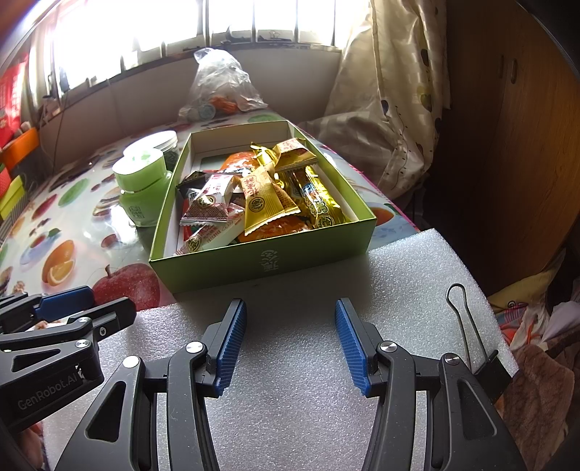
From this vantage point, how far off is the green cardboard box at pixel (261, 259)? about 14 centimetres
In terms of depth, which comes first from the camera: the curtain at pixel (392, 90) or the foam at pixel (290, 398)? the foam
Let me know the depth of the spot at (131, 347). about 10 centimetres
